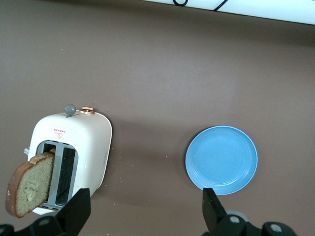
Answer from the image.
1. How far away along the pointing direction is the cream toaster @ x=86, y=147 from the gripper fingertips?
22.3cm
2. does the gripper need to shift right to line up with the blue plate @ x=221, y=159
yes
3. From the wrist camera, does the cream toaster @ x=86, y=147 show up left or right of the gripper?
left
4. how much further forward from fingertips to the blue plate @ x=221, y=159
37.2cm
